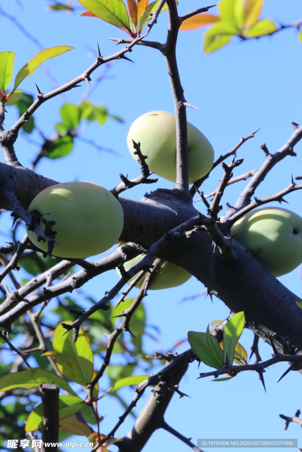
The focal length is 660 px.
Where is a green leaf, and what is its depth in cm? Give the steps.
Position in the image: (73, 355)
Opposite edges: (59, 325), (86, 384)
Size in pixels = √((86 - 59)² + (384 - 325)²) = 65 px
True size ≈ 7.1 cm
Distance = focal length · true size / size in pixels = 660 · 7.1 / 65 = 72.1 cm
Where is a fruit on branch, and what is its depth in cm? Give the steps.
Position in the image: (78, 219)
Opposite edges: (29, 209), (122, 227)
Size in pixels = √((122 - 29)² + (227 - 209)²) = 95 px
True size ≈ 7.6 cm
Distance = focal length · true size / size in pixels = 660 · 7.6 / 95 = 52.8 cm
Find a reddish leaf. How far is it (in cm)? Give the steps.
Position in the image: (198, 21)
Opposite edges: (180, 26), (218, 17)
Size in pixels = √((218 - 180)² + (26 - 17)²) = 39 px
True size ≈ 4.4 cm
Distance = focal length · true size / size in pixels = 660 · 4.4 / 39 = 74.5 cm
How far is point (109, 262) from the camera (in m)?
0.614
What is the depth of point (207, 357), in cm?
57.9
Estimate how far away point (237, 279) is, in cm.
62.2
